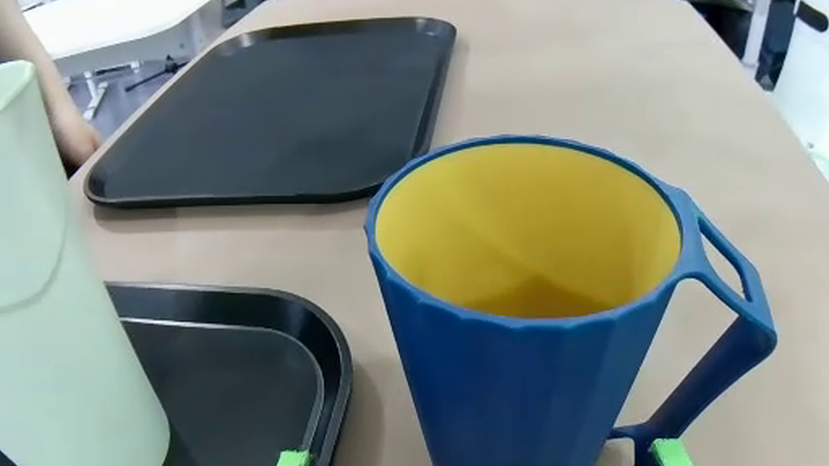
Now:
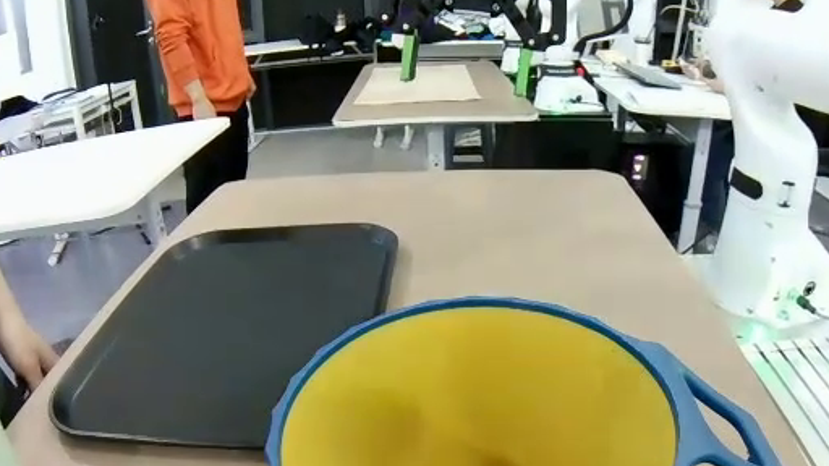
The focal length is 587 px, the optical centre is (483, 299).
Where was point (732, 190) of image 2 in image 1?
[798, 22]
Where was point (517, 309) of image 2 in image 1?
moved
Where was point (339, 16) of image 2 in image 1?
out of view
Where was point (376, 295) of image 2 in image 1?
[435, 75]
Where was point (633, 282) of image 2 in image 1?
[701, 84]
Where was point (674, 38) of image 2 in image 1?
out of view
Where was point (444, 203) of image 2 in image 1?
[503, 8]
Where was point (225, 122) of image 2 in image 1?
out of view
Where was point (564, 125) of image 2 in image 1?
out of view
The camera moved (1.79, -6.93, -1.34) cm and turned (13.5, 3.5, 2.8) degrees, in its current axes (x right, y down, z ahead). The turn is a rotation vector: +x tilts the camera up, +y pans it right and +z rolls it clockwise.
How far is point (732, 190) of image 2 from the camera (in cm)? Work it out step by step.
Same point in image 1: (798, 22)
Lens distortion: too large to triangulate
Depth by eye ≈ 70.2 cm
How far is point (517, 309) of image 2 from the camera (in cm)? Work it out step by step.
Same point in image 1: it moved, so can't triangulate
Depth by eye ≈ 13.3 cm
